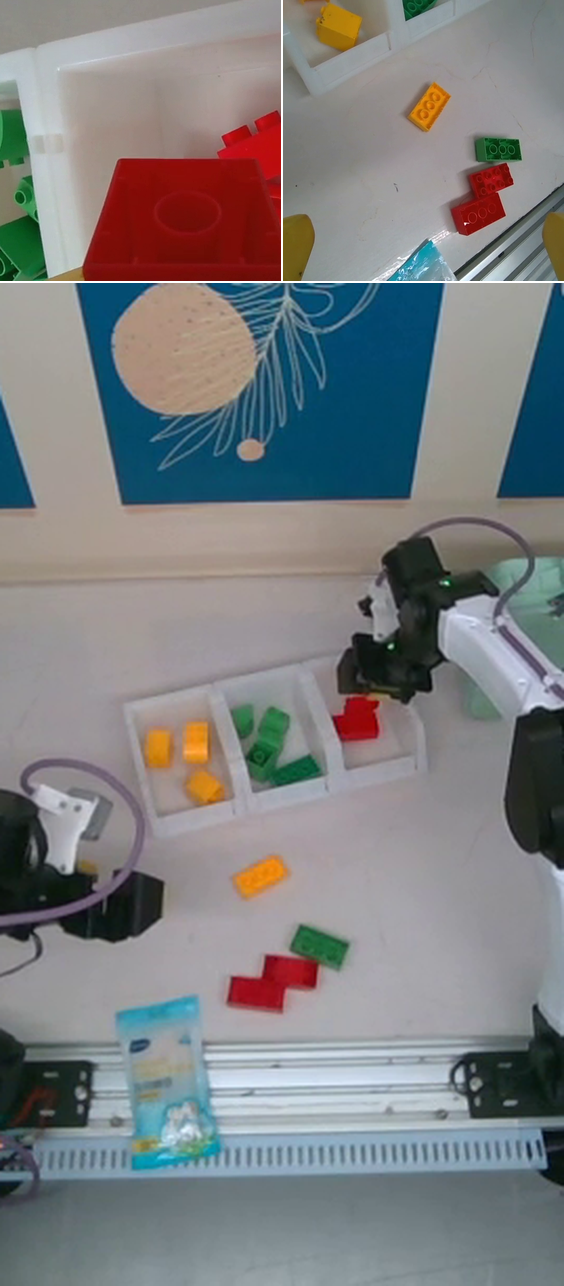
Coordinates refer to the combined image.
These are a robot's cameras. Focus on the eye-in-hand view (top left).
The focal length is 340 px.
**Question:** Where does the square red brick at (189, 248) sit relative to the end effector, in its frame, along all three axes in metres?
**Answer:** Right: 0.000 meters, up: 0.024 meters, back: 0.016 meters

